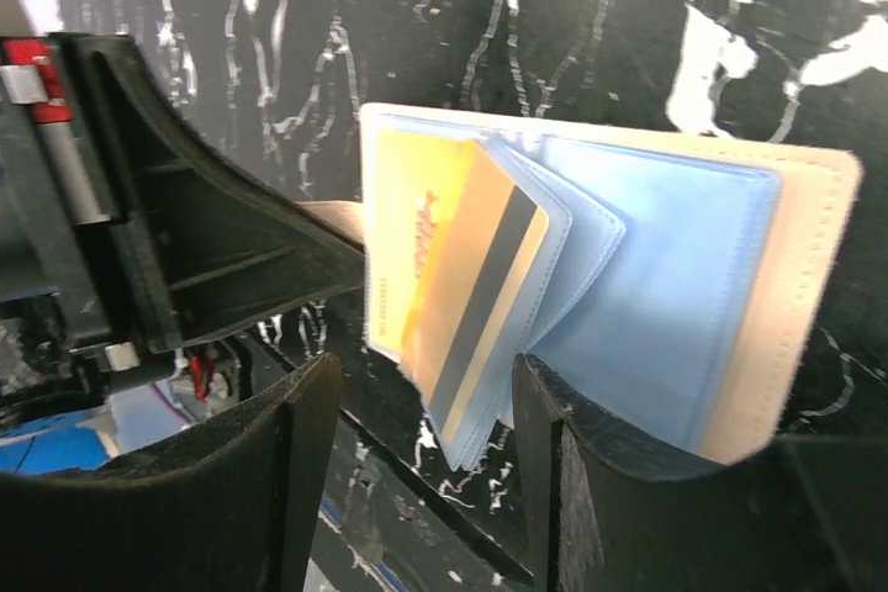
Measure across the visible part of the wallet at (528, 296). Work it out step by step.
Physical span ≈ 14.6 cm
Edge pixels: (368, 280), (809, 325)
Span in the image = √((809 - 368)² + (325 - 280)²) = 443 px
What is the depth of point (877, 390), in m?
0.117
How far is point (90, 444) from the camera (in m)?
0.704
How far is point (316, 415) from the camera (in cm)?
11.9
